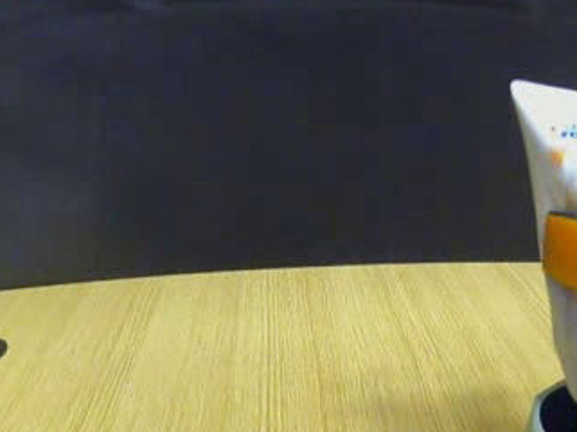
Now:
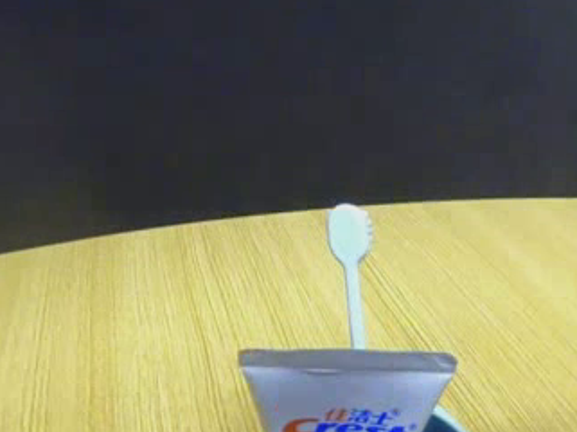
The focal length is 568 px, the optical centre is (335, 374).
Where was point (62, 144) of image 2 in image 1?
[291, 182]
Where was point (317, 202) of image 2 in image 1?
[497, 257]
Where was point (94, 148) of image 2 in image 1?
[320, 189]
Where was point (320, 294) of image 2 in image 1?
[507, 332]
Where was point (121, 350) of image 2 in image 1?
[346, 357]
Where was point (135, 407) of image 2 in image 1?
[364, 401]
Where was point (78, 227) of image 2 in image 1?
[294, 256]
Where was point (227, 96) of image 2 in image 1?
[437, 155]
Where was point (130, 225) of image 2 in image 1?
[341, 260]
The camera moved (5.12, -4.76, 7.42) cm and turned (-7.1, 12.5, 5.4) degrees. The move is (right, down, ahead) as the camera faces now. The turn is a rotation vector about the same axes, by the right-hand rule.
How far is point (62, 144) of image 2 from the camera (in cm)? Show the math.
Same point in image 1: (291, 182)
Lens distortion: too large to triangulate
Depth by eye ≈ 39.2 cm
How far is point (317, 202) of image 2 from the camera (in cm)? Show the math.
Same point in image 1: (497, 257)
Lens distortion: too large to triangulate
Depth by eye ≈ 50.8 cm
